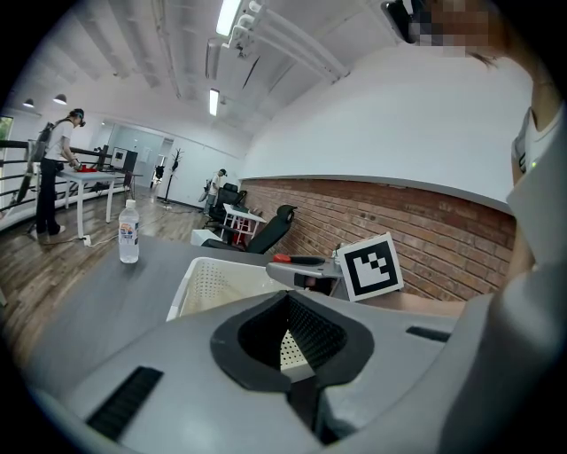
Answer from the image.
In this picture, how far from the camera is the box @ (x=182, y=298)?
It's about 16.3 centimeters away.
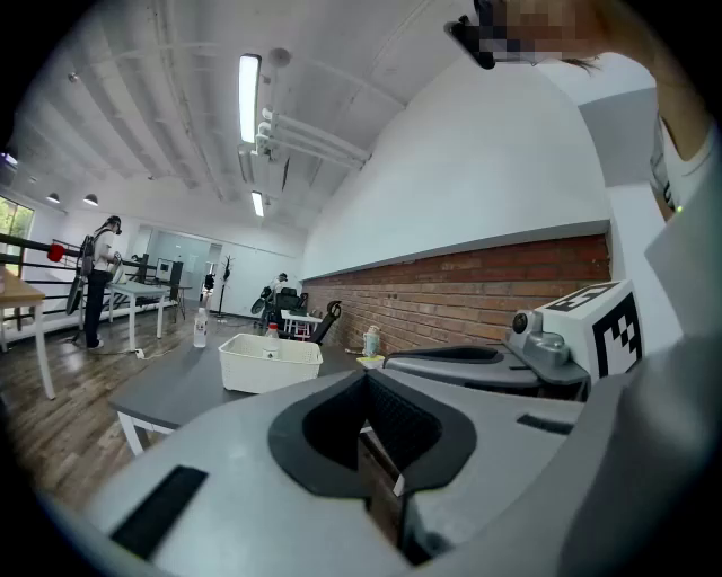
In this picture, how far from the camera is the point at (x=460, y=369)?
It's about 9.6 centimeters away.
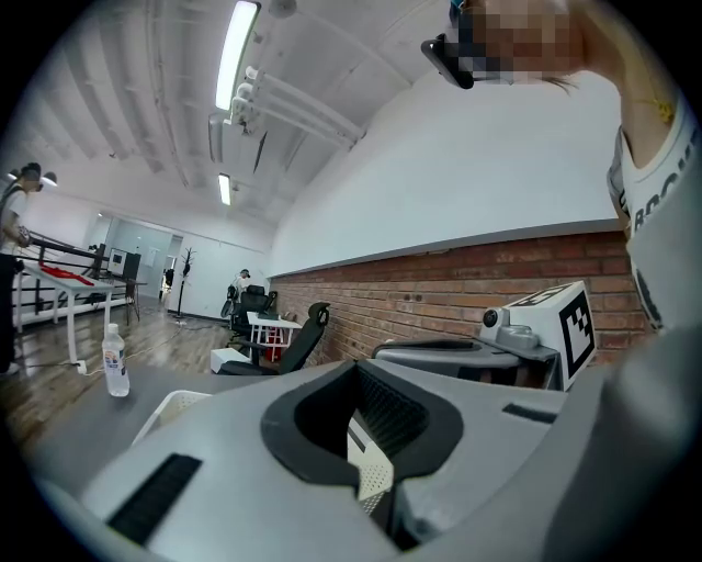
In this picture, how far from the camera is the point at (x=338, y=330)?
It's about 132.1 centimeters away.
